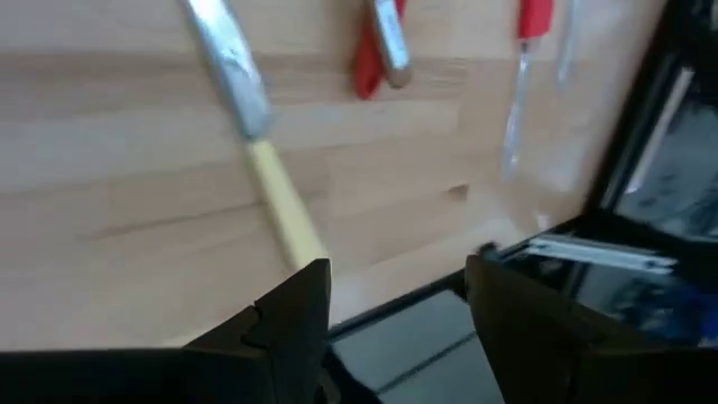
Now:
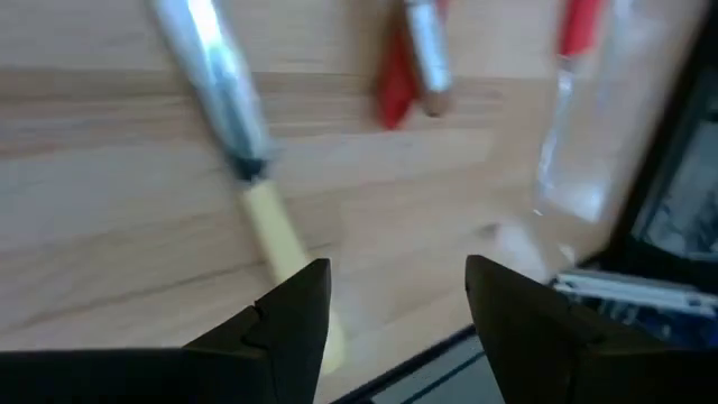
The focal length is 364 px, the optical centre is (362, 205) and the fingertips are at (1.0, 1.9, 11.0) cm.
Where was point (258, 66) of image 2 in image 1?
[258, 50]
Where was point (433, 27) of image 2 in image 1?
[394, 18]
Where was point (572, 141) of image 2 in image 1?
[537, 115]
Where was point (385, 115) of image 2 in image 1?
[359, 88]
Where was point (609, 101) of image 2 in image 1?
[572, 80]
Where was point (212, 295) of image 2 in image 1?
[219, 228]
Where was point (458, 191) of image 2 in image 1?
[428, 155]
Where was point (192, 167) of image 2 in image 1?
[209, 126]
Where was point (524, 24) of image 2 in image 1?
[483, 12]
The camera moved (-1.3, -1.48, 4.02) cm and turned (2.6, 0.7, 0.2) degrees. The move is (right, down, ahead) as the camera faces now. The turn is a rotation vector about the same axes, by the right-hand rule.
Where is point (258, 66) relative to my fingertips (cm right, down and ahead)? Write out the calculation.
Match in image 1: (258, 50)
Lens distortion: small
Corrected for the turn = (258, 50) rotated by (-2.6, -0.7, -0.2) degrees = (255, 69)
Disparity in x = 255 - 258 = -3 px, too small to triangulate
Depth ~ 11.6 cm
Right of the camera = (x - centre x) * depth / focal length = (258 - 362) * 11.6 / 364 = -3.3 cm
Down from the camera = (y - centre y) * depth / focal length = (66 - 205) * 11.6 / 364 = -4.4 cm
Offset = (right, down, depth) - fingertips = (-3.3, -4.4, 11.6) - (1.0, 1.9, 11.0) = (-4.3, -6.3, 0.6) cm
Would the fingertips close on that exact spot? no
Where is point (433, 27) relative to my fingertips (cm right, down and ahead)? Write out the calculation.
Match in image 1: (394, 18)
Lens distortion: small
Corrected for the turn = (394, 18) rotated by (-2.6, -0.7, -0.2) degrees = (388, 38)
Disparity in x = 388 - 433 = -45 px
Pixels from centre = 388 - 362 = 26 px
Depth = (focal length * move right - pixels from centre * move ahead) / disparity = (364 * (-1.3) - 26 * 4.02) / (-45) = (-473.2 - 104.52) / (-45) = -577.72 / (-45) = 12.8 cm
Right of the camera = (x - centre x) * depth / focal length = (433 - 362) * 12.8 / 364 = 2.5 cm
Down from the camera = (y - centre y) * depth / focal length = (27 - 205) * 12.8 / 364 = -6.3 cm
Offset = (right, down, depth) - fingertips = (2.5, -6.3, 12.8) - (1.0, 1.9, 11.0) = (1.5, -8.2, 1.8) cm
Would the fingertips close on that exact spot? no
